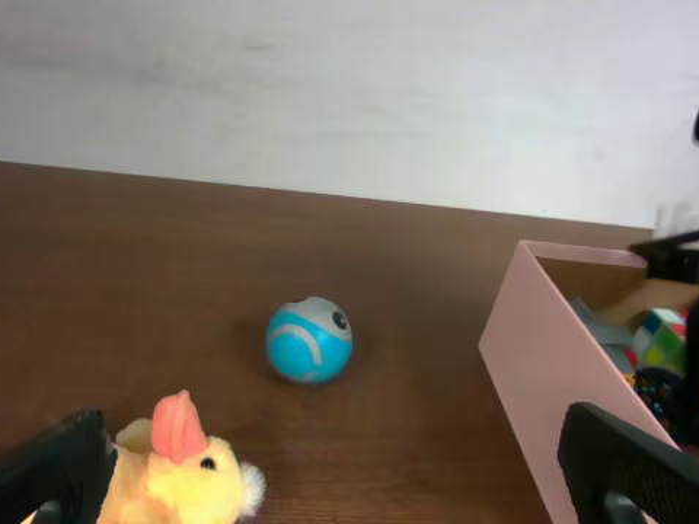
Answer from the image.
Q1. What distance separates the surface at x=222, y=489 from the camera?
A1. roughly 212 mm

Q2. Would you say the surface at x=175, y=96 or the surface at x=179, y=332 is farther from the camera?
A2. the surface at x=175, y=96

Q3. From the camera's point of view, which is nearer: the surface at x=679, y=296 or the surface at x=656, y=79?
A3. the surface at x=679, y=296

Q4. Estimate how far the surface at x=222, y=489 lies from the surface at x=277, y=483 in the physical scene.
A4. roughly 59 mm

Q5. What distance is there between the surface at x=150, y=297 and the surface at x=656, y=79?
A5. roughly 630 mm

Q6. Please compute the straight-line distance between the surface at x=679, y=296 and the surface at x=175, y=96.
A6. roughly 545 mm

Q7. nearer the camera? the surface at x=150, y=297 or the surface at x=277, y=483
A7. the surface at x=277, y=483

